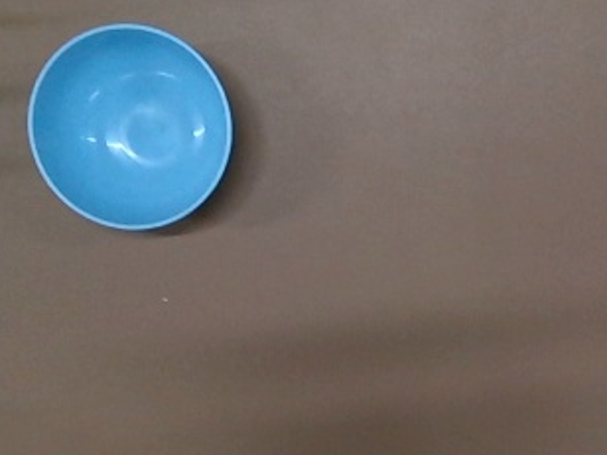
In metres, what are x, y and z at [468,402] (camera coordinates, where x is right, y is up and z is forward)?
(0.125, -0.134, 0.566)

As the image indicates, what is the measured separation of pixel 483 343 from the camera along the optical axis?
0.56 m

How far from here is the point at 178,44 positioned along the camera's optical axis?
533 mm

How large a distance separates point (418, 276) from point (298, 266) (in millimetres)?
90

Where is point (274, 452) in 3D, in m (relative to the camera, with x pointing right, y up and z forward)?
(-0.021, -0.173, 0.589)

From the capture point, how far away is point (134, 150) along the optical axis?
0.58m

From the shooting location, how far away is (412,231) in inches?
22.15

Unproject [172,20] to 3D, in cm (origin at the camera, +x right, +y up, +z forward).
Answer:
(-9.2, 14.9, 57.5)

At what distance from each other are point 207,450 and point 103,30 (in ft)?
1.03

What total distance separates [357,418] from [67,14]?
365mm

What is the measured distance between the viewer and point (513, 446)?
0.56 meters

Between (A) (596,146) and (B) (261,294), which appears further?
(B) (261,294)

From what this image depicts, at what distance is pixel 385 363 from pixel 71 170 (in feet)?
0.87

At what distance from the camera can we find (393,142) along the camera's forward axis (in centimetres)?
56.0

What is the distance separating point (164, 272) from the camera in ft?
1.94

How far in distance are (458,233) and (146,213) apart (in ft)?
0.74

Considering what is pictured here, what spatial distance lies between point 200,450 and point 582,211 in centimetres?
34.2

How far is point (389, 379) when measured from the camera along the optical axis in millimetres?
573

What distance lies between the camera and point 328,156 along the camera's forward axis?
56.7cm

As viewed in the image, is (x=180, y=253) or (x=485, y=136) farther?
(x=180, y=253)

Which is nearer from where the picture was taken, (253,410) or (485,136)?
(485,136)
